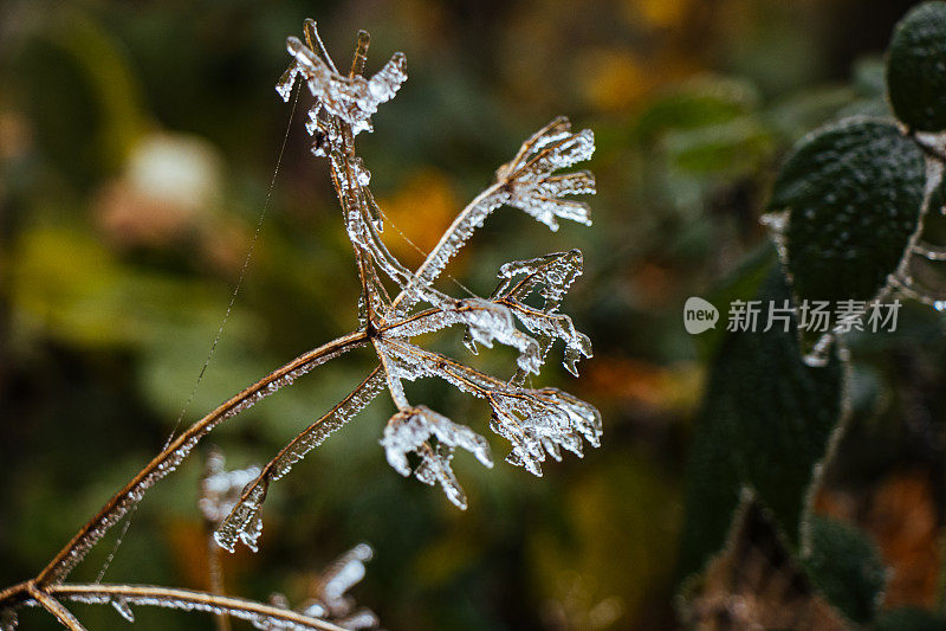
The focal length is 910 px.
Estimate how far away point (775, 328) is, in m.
0.17
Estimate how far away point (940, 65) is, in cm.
14.4
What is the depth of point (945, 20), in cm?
14.6
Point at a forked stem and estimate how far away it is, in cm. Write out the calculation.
Position in the image: (181, 452)
Edges: (0, 601), (362, 332)
Size in pixels = √((362 − 0)² + (601 − 332)²) = 451 px
Actual size ≈ 5.7 cm
Distance = focal length × actual size ÷ size in pixels = 910 × 5.7 ÷ 451 = 11.5 cm
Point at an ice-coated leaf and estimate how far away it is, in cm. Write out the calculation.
Position in the image: (760, 435)
Edges: (699, 570), (779, 271)
Size in pixels = √((779 − 699)² + (570 − 271)²) = 310 px
Actual size ≈ 5.7 cm
Distance = focal length × actual size ÷ size in pixels = 910 × 5.7 ÷ 310 = 16.7 cm
